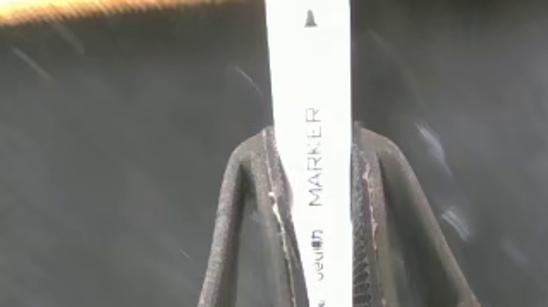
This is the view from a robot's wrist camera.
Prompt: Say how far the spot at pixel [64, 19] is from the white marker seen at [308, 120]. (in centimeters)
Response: 13.9 cm

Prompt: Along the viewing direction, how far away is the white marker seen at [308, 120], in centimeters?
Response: 11.0 cm

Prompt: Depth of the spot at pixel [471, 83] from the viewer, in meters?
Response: 0.221 m

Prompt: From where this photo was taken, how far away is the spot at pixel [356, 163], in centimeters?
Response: 11.2 cm

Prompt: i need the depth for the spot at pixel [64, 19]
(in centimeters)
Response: 20.9 cm

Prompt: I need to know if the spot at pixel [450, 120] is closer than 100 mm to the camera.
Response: no

